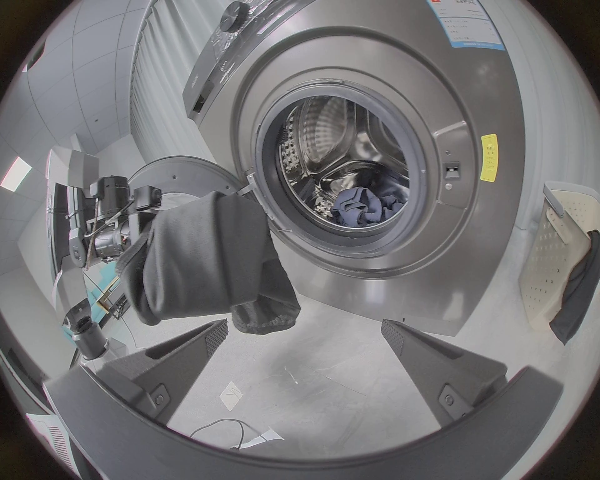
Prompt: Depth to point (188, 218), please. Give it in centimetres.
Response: 14.1 centimetres

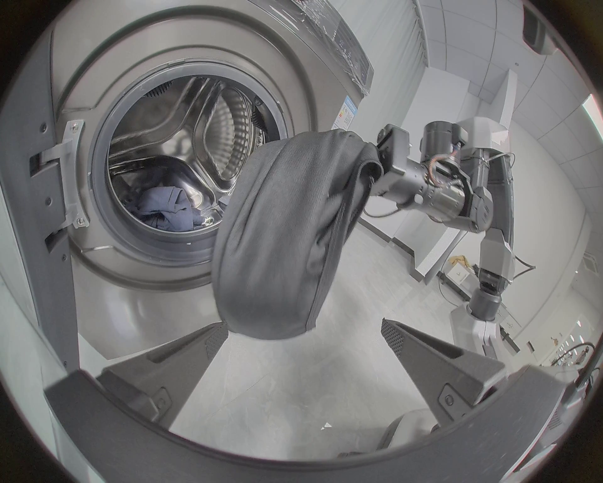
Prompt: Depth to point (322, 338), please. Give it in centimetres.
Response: 58.4 centimetres

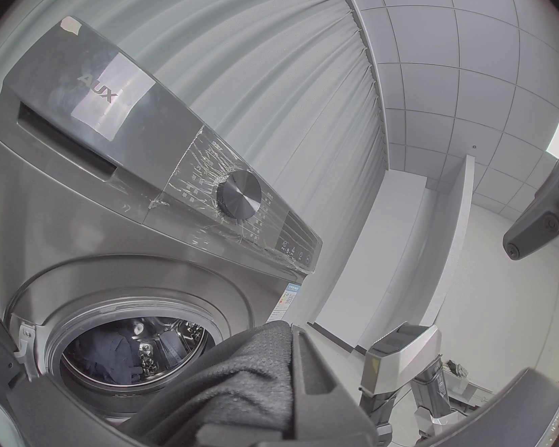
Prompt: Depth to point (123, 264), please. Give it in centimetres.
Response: 14.7 centimetres

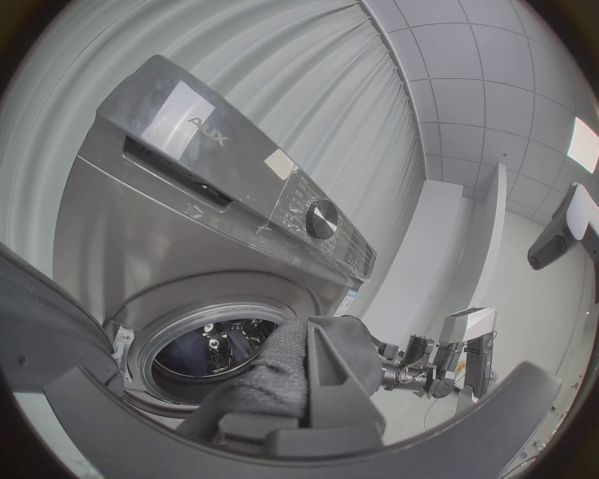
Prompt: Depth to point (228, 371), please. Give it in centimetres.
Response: 34.8 centimetres

